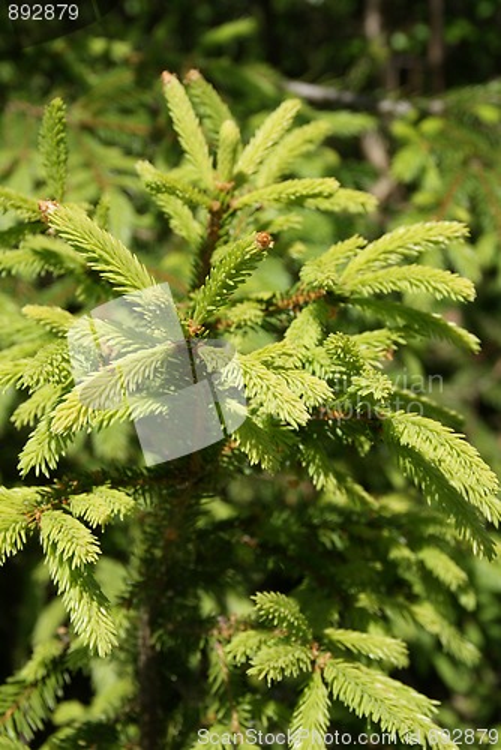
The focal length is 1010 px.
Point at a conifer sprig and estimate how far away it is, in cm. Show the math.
Pixel: (188, 128)
Opposite edges: (165, 71), (210, 186)
Apparent span = √((210 − 165)² + (186 − 71)²) = 123 px
True span ≈ 6.5 cm
Depth = focal length × true span / apparent span = 1010 × 6.5 / 123 = 53.4 cm
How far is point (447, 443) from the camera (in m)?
0.454
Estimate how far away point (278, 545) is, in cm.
59.4
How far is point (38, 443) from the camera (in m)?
0.450
